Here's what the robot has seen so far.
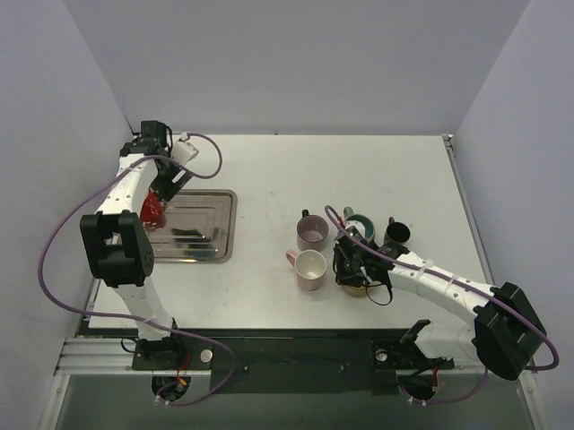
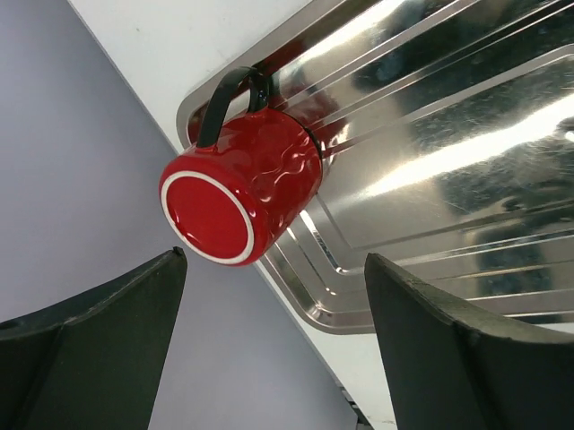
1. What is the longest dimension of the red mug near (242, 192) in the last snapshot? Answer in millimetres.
112 mm
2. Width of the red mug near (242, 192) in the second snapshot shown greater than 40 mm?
yes
